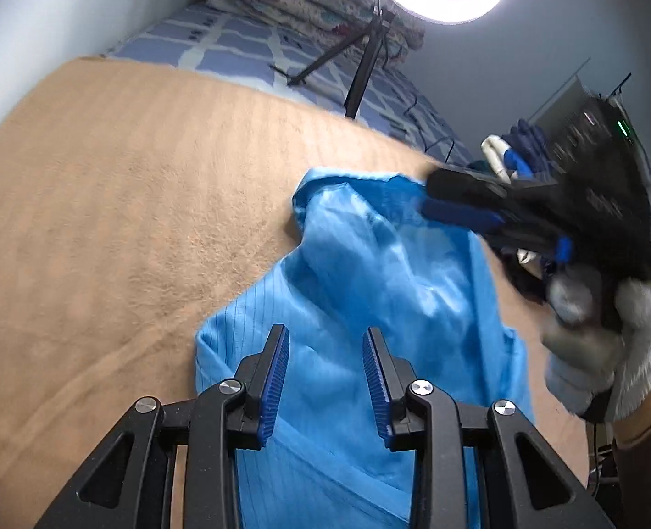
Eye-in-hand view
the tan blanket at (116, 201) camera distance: 143 millimetres
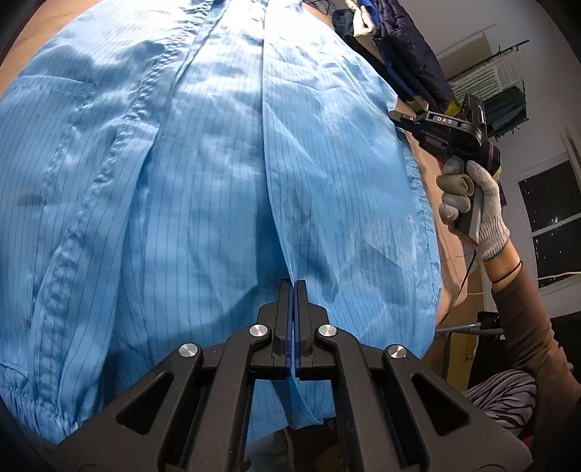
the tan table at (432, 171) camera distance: 386 millimetres
